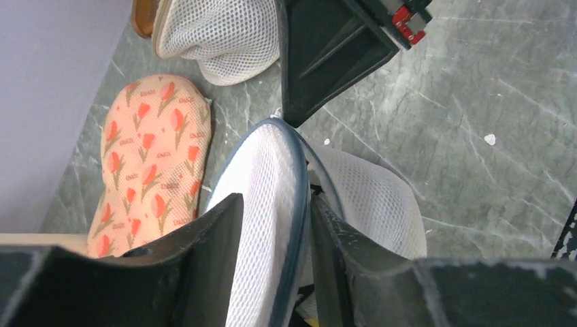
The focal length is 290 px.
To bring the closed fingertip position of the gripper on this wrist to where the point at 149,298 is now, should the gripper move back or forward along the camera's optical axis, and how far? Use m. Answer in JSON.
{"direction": "back", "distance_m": 0.097}

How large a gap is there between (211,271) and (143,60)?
54.0 cm

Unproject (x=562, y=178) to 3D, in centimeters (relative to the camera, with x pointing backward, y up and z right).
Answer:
(-24.4, -1.1, 23.1)

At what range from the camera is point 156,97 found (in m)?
0.412

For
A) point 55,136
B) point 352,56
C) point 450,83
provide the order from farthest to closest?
1. point 55,136
2. point 450,83
3. point 352,56

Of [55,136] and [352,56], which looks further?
[55,136]

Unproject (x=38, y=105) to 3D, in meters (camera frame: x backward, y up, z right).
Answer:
(-0.501, 0.102, -0.430)

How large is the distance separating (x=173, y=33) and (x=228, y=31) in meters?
0.068

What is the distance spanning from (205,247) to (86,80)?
0.609 m

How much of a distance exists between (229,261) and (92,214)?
0.508 metres

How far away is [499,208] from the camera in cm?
25.9

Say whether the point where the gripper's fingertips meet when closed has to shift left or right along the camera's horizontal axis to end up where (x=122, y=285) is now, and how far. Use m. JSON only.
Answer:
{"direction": "left", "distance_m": 0.019}

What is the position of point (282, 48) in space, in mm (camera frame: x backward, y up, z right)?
(-159, 63, -3)

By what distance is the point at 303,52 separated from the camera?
163mm

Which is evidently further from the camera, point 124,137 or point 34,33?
point 34,33

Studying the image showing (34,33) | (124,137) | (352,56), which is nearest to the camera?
(352,56)

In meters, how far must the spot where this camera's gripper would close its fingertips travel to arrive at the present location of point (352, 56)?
0.091

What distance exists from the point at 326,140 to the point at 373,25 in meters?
0.204

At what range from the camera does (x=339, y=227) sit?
98 mm

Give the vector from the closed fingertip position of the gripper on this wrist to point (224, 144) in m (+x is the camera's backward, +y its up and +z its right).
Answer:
(-0.257, 0.047, -0.082)

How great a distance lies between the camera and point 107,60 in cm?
56.1

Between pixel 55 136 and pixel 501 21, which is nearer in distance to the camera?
pixel 501 21

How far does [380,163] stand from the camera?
310mm

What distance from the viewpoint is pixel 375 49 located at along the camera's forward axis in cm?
15.8

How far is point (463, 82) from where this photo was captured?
28.9cm

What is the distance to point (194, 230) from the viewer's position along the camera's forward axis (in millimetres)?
94

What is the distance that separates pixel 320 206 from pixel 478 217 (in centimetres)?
21.7
